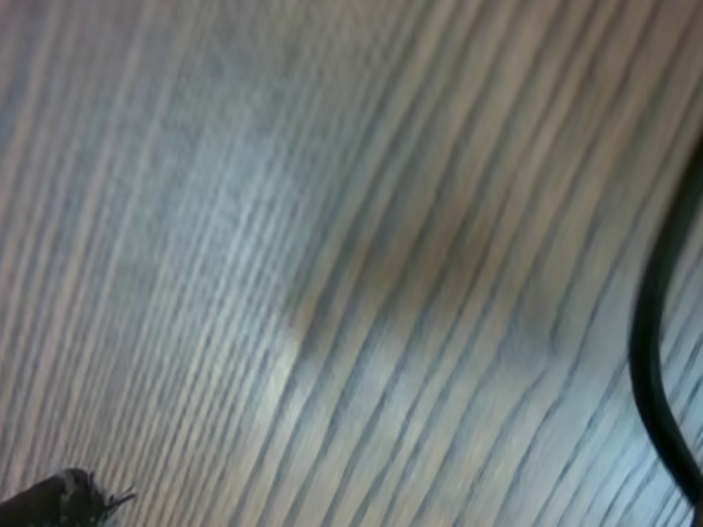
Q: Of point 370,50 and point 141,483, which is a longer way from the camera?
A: Point 141,483
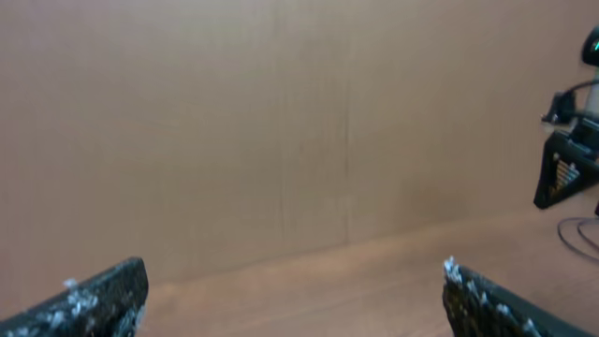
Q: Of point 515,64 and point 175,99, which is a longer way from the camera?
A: Point 515,64
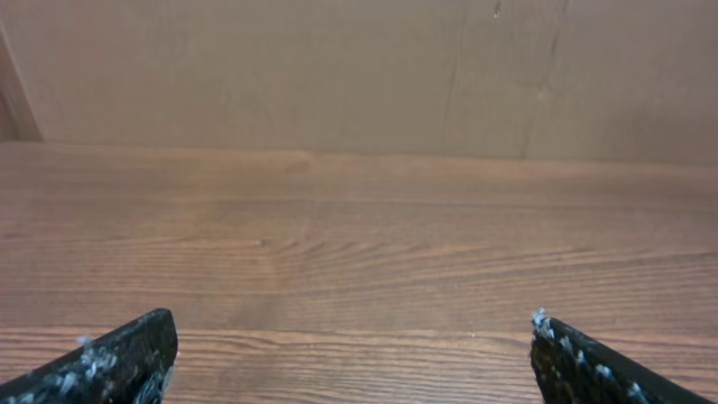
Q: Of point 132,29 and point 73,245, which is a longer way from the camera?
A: Point 132,29
